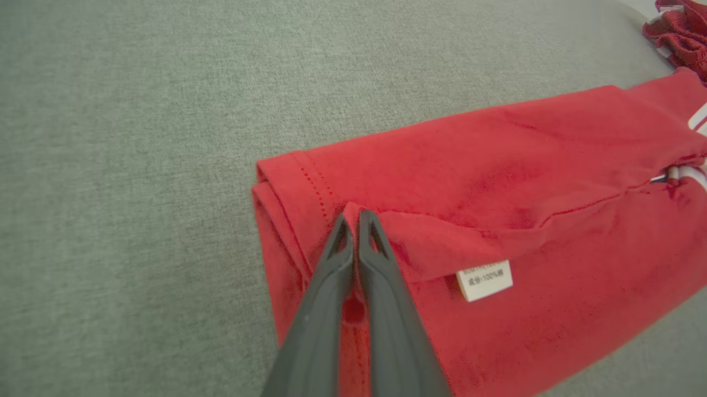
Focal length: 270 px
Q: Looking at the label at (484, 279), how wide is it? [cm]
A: I'd say 1.2 centimetres.
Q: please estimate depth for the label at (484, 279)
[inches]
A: It's about 4.2 inches away.
